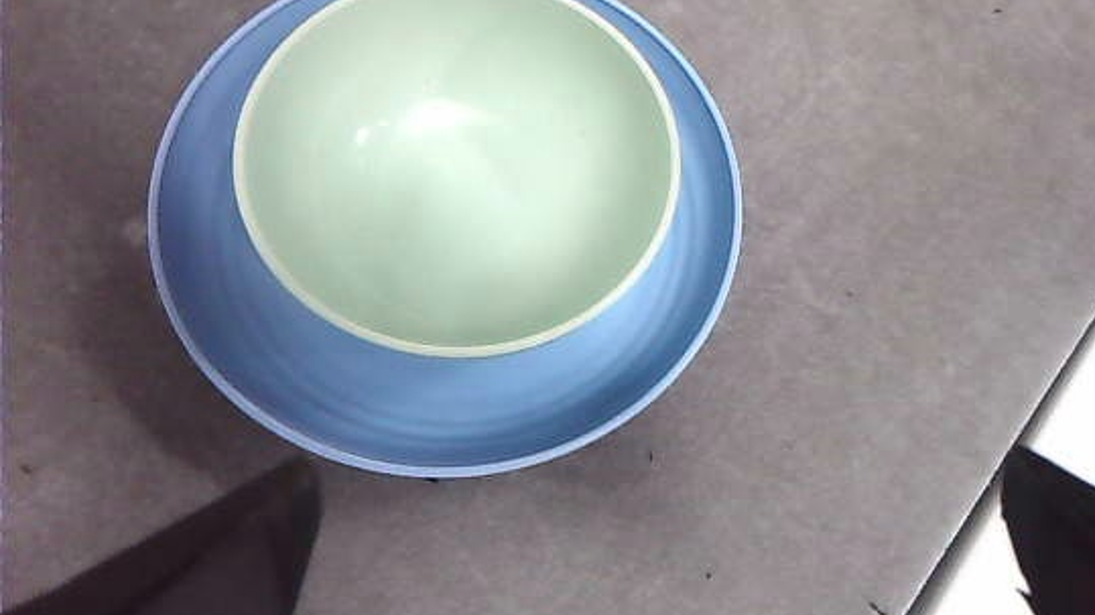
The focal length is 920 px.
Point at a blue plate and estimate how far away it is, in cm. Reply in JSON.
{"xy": [380, 408], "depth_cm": 29.0}
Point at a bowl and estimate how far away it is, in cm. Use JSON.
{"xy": [458, 153], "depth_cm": 34.4}
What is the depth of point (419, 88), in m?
0.337
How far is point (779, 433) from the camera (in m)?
0.332
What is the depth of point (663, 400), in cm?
33.1
